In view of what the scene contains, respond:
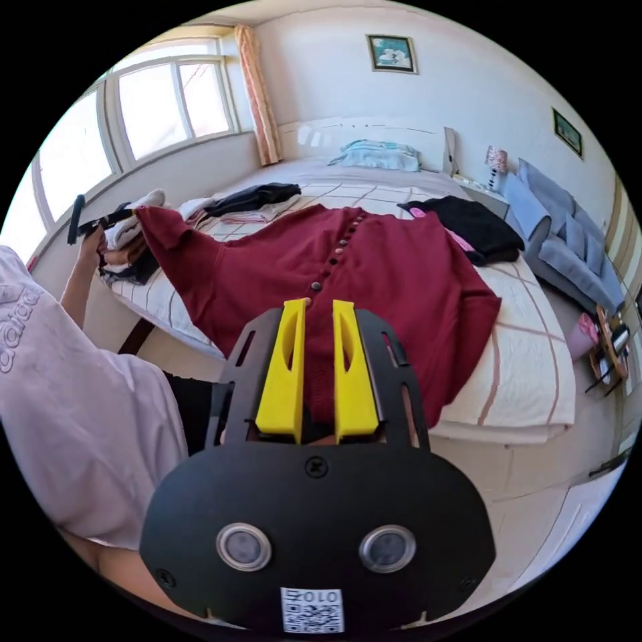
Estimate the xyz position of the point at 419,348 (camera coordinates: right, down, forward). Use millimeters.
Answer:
(147, 32, 253)

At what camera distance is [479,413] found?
213mm

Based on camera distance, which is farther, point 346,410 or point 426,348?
point 426,348

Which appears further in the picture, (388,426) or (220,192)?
(220,192)

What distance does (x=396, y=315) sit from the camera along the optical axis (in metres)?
0.288

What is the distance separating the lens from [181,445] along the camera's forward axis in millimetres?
214

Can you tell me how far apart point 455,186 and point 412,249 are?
119.4 centimetres

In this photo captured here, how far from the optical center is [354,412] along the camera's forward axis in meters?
0.064

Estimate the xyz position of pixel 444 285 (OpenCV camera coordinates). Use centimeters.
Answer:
(23.9, -8.1, 30.9)

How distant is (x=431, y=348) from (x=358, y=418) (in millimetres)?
240

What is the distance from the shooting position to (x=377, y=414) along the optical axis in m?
0.063

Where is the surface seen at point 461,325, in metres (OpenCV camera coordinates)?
(0.227, -0.003, 0.252)

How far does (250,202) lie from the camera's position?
533mm

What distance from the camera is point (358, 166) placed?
123.3cm

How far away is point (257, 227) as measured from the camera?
0.559m

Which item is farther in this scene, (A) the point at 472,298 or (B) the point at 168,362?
(B) the point at 168,362

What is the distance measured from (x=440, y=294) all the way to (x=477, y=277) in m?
0.114

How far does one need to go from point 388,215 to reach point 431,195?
454 mm

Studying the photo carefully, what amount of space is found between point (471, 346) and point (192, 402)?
19.08 inches

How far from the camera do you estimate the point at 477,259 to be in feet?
1.129

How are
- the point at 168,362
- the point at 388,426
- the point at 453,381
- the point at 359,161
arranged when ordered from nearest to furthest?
the point at 388,426
the point at 453,381
the point at 168,362
the point at 359,161

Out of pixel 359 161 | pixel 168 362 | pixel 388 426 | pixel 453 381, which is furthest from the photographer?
pixel 359 161

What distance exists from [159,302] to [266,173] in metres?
1.622
